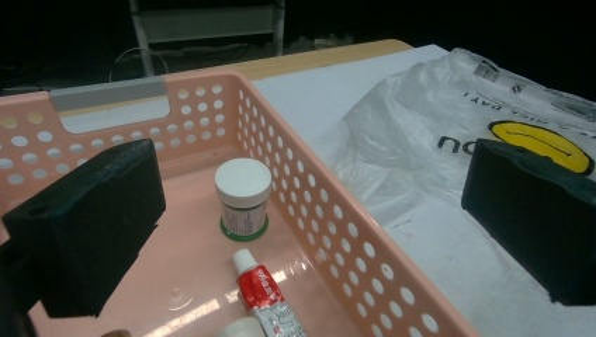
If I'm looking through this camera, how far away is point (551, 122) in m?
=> Around 0.429 m.
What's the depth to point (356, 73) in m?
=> 0.489 m from the camera.
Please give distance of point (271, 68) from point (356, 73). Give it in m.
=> Just about 0.138 m.
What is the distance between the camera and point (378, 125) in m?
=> It's about 0.377 m away.
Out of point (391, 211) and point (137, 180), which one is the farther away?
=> Point (391, 211), I'd say.
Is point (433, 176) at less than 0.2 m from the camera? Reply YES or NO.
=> NO
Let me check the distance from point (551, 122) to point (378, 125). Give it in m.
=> About 0.267 m, straight-line.
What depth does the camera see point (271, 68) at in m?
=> Estimated at 0.500 m.
